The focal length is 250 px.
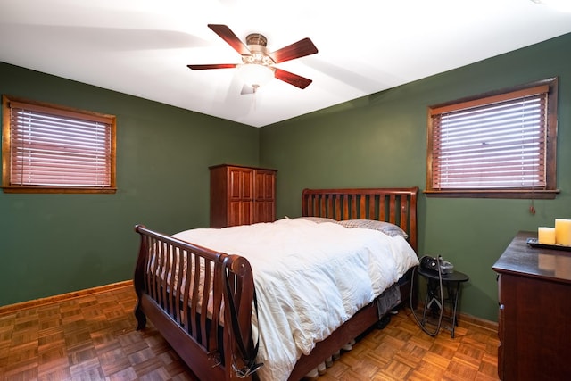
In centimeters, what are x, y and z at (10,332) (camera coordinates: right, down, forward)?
(-246, 127, 223)

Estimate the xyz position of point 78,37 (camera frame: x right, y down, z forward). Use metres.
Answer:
(-1.75, -1.29, 2.10)

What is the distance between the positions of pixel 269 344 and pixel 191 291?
0.66m

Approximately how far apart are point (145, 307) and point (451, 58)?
3618 mm

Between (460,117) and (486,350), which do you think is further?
(460,117)

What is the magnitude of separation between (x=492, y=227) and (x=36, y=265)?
15.5ft

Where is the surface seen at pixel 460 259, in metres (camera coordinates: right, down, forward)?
(1.79, 0.70, 2.54)

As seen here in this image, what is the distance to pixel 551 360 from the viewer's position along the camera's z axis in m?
0.99

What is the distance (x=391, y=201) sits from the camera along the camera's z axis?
2.95 metres

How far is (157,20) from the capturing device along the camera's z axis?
1887mm

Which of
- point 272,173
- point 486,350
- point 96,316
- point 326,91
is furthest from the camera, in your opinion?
point 272,173

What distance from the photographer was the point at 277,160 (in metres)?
4.59

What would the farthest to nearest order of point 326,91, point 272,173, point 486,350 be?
point 272,173 > point 326,91 > point 486,350

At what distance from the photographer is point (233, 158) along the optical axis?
14.8 ft

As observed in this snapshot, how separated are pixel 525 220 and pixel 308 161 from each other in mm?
2657

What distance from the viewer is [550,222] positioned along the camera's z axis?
2.09m

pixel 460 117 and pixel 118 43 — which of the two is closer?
pixel 118 43

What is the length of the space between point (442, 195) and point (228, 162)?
3268mm

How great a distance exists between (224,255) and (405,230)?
7.59ft

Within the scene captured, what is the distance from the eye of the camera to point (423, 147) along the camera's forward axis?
2803 millimetres

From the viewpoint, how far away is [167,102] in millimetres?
3600

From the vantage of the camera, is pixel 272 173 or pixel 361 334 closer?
pixel 361 334

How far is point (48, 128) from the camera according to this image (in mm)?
2816
